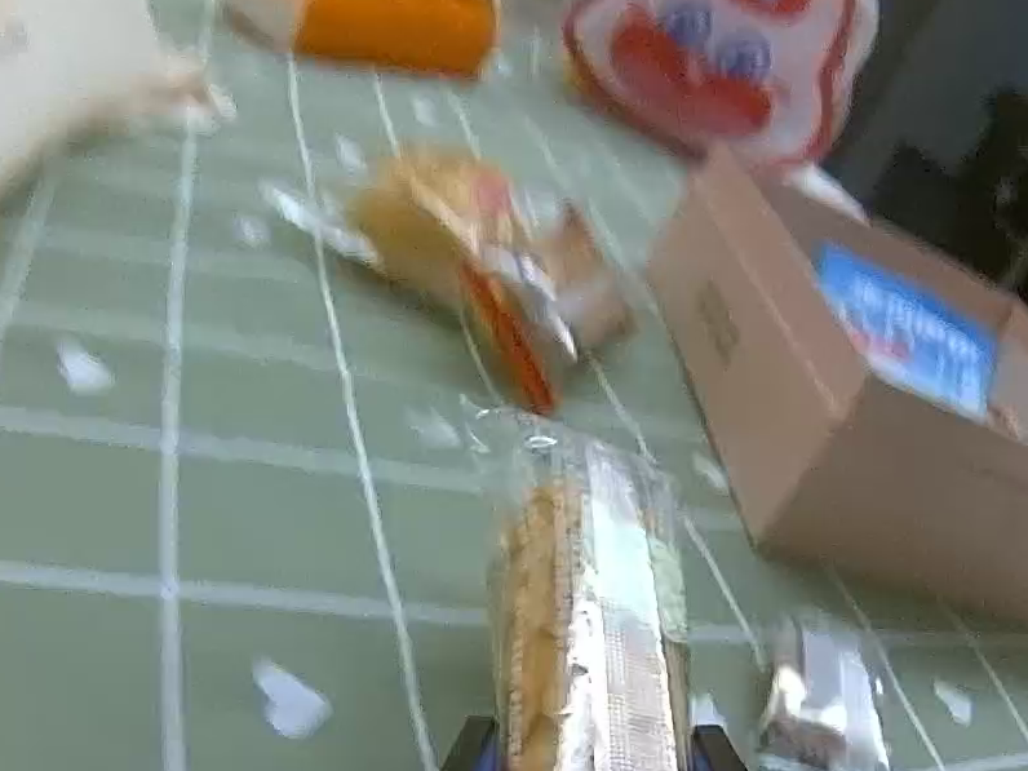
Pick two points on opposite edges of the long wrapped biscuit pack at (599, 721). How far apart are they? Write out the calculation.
Real size ~ 2.7 cm
Opposite edges: (501, 721), (686, 721)
Apparent size = 686 - 501 = 185 px
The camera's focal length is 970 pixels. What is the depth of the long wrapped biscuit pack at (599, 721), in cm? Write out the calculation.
Depth = focal length * real size / apparent size = 970 * 2.7 / 185 = 14.2 cm
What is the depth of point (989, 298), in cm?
48.1
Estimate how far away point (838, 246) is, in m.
0.447
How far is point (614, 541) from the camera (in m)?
0.160
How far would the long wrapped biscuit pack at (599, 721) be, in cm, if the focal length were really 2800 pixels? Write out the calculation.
Depth = focal length * real size / apparent size = 2800 * 2.7 / 185 = 40.9 cm
